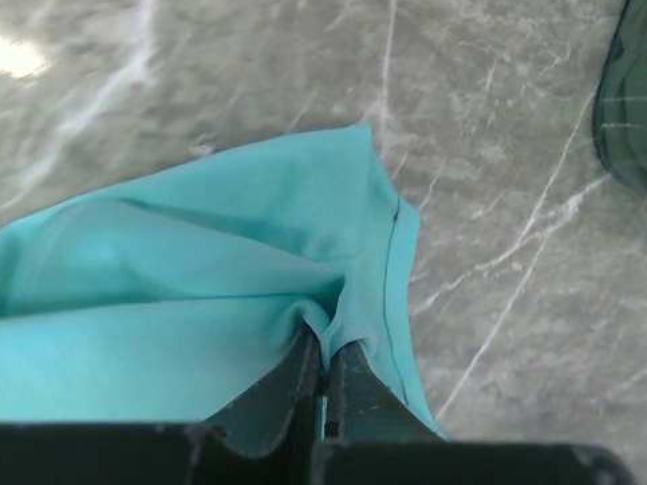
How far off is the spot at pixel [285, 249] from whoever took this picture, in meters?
Around 0.234 m
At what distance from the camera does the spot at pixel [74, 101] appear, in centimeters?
Around 21.2 cm
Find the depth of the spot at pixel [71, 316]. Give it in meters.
Around 0.203 m
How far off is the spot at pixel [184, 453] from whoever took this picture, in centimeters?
Around 3.3 cm
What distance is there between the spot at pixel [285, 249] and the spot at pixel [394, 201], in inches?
Around 2.6 in
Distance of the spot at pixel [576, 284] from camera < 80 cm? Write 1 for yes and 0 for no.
1
